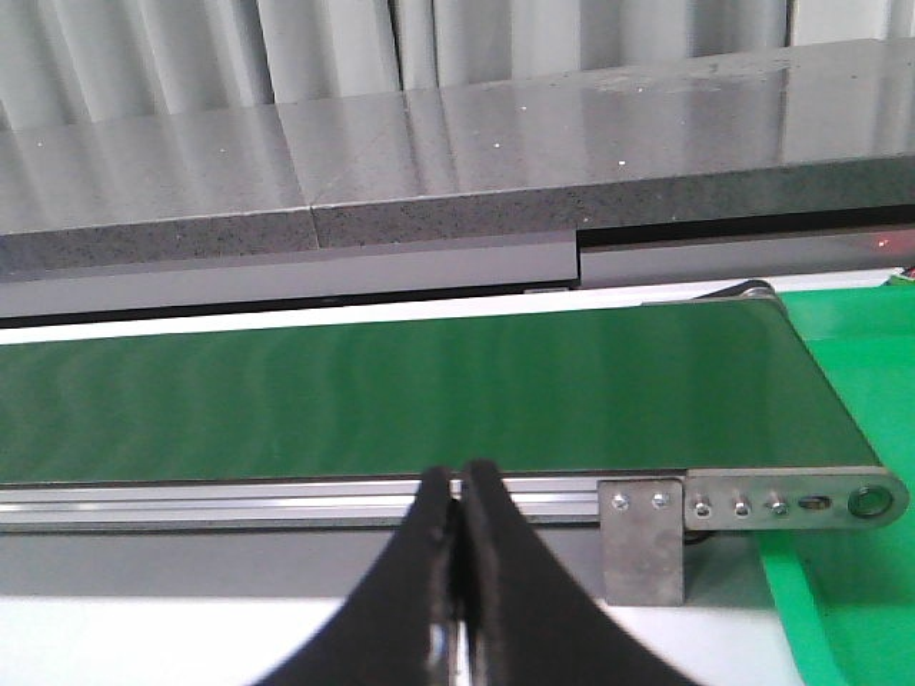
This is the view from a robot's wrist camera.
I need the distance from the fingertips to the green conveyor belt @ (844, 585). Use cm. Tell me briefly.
Distance is 26.6 cm.
